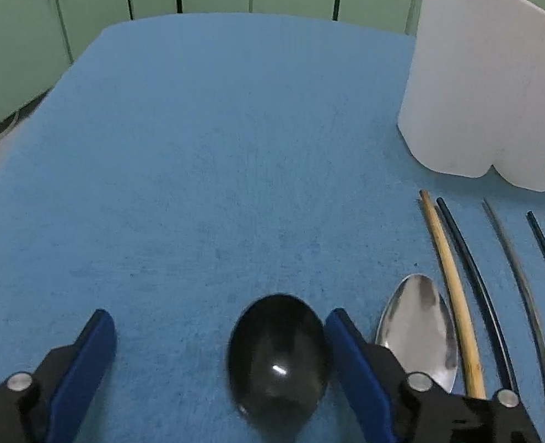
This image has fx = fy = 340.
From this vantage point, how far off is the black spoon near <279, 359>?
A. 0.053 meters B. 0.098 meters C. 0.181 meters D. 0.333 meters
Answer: B
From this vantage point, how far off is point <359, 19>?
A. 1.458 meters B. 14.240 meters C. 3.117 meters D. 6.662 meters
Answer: A
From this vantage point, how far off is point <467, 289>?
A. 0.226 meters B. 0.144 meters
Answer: B
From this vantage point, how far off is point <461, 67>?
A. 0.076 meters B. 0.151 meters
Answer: B
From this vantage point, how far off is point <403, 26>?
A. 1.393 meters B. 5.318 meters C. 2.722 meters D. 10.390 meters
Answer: A
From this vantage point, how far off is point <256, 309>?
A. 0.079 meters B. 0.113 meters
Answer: B
